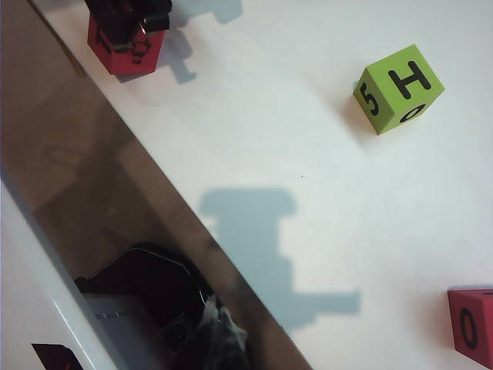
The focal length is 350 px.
The left-right offset of the red block at (471, 306) with respect to the end effector is 18 cm right.
Relative to the jaws, the side-to-side position of the green block at (397, 86) is 13 cm right.
The fingertips would draw level with the green block at (397, 86) after a forward move of 25 cm.
Counting only the direction the gripper points, the red block at (471, 306) is ahead of the jaw tips by 13 cm.
